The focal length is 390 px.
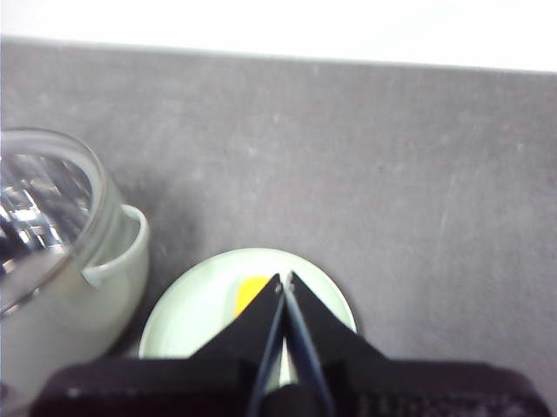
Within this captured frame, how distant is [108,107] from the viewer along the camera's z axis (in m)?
0.670

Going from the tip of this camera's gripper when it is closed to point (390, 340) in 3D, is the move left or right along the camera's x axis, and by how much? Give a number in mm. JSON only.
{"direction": "right", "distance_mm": 102}

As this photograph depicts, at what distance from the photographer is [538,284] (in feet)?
1.360

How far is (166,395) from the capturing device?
0.052 m

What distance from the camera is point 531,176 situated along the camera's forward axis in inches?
20.35

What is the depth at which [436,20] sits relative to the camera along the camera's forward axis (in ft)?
2.128

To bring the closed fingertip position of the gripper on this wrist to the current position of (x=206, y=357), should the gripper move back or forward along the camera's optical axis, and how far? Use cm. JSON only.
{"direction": "back", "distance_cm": 5.6}

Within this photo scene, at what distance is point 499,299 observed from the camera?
0.406 meters

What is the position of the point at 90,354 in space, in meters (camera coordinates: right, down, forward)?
(-0.172, 0.131, 0.349)

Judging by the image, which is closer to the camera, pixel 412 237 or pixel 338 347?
pixel 338 347

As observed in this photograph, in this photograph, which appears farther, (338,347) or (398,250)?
(398,250)

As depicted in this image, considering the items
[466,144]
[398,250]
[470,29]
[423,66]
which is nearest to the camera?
[398,250]

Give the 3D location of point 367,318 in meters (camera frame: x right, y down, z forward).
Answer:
(0.084, 0.114, 0.401)

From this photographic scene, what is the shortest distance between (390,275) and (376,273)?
1.5 centimetres

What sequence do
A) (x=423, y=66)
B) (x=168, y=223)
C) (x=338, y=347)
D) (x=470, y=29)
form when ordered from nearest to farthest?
(x=338, y=347) < (x=168, y=223) < (x=470, y=29) < (x=423, y=66)

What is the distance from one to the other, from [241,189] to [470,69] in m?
0.471

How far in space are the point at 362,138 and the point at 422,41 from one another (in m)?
0.240

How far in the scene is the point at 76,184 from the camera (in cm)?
41.6

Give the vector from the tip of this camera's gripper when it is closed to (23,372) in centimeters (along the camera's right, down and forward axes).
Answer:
(-20.3, 10.3, 17.0)

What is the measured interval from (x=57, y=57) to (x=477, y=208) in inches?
31.95

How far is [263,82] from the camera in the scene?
69.6 centimetres

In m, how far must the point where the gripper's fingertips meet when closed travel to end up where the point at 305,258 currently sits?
0.321

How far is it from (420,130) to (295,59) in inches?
11.39

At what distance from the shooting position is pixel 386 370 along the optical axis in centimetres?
5.6

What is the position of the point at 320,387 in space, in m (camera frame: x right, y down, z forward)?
(0.007, 0.035, 0.075)

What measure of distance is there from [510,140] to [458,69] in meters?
0.193

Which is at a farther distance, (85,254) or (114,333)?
(114,333)
